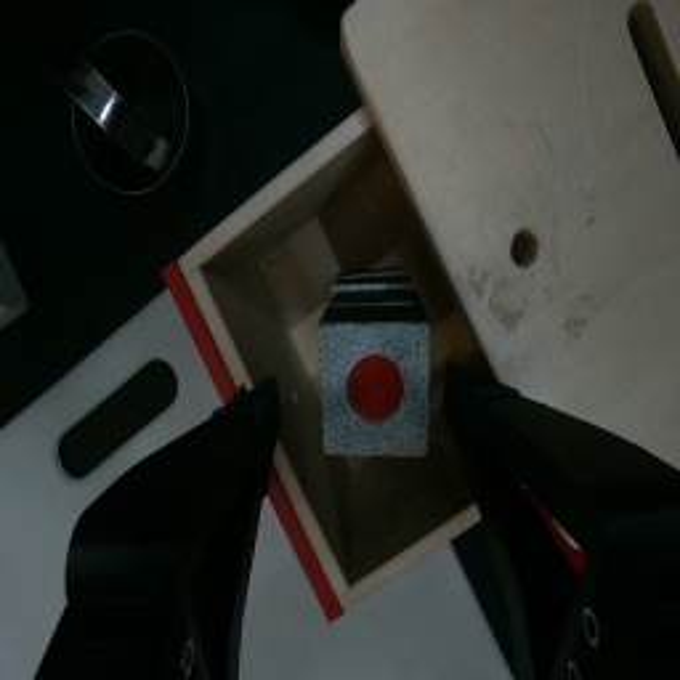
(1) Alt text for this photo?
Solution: A robot gripper reaches over an open wooden box holding a gray block with a red dot.
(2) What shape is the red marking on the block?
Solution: Circle
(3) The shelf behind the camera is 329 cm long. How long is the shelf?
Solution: 329 cm
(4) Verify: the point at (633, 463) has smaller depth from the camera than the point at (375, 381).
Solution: yes
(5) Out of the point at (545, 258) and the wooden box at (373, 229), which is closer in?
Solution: the point at (545, 258)
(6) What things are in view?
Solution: A wooden box, a block inside it, a wooden board, a white board with a slot, a round dark object with a shiny metal strip, and black gripper jaws.
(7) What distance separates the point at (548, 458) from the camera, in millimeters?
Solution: around 85mm
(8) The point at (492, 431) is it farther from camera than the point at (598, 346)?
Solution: no
